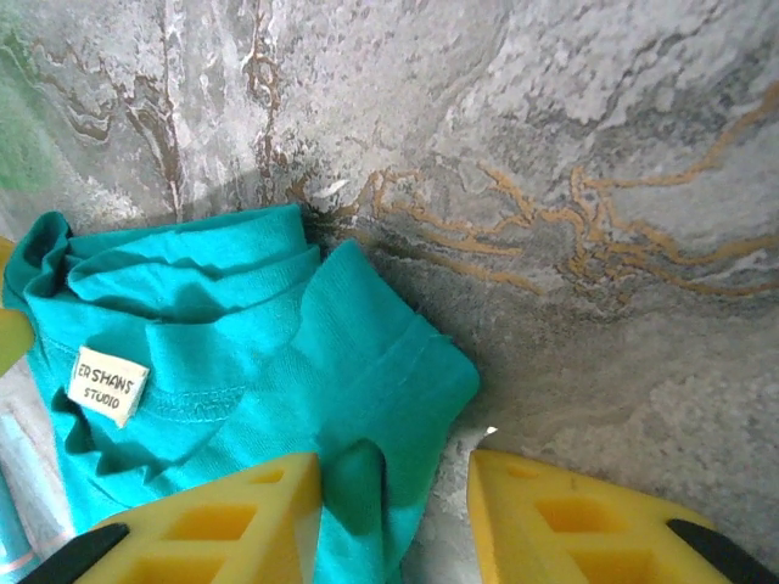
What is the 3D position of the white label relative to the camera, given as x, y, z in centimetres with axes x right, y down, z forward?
[-7.9, 2.5, 13.1]

